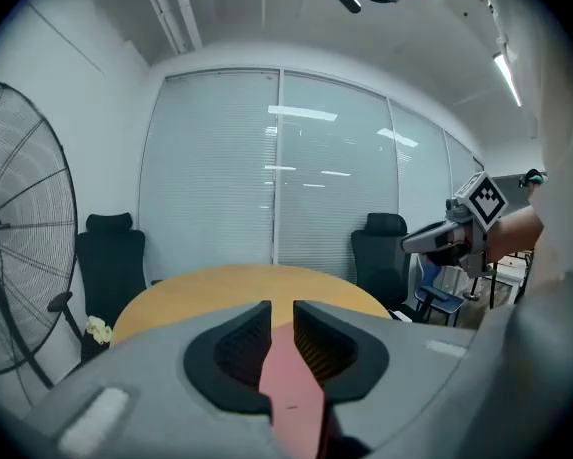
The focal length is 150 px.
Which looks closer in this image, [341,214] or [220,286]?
[220,286]

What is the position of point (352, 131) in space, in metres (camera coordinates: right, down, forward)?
(0.556, -0.815, 1.081)

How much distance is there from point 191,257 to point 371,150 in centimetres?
167.7

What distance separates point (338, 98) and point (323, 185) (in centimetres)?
83.7

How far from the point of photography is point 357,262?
106.8 cm

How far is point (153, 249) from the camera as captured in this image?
0.913 meters

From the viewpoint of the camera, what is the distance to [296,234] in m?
1.078

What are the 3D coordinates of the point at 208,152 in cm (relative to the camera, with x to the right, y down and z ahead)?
(-55.1, -55.3, 93.1)

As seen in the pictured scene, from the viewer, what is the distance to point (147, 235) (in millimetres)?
896

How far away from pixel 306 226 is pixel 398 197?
3.051 ft

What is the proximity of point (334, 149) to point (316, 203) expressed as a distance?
0.458 metres

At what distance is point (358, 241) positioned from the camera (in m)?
1.098

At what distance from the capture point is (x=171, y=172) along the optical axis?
895 mm

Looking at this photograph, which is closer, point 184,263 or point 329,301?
point 329,301

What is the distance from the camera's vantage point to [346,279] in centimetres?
117.7

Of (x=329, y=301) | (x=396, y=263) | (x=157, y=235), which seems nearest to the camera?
(x=329, y=301)

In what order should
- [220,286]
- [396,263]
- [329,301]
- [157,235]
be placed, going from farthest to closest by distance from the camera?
1. [396,263]
2. [157,235]
3. [220,286]
4. [329,301]

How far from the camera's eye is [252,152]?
3.225ft

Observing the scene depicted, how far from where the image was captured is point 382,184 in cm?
116.1

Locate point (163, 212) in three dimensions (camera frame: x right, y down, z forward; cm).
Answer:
(-89.7, -12.6, 90.9)

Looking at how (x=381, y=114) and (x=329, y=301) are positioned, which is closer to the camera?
(x=329, y=301)

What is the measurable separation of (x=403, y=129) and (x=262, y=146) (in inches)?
57.23

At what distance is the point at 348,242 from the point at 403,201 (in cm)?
71.0
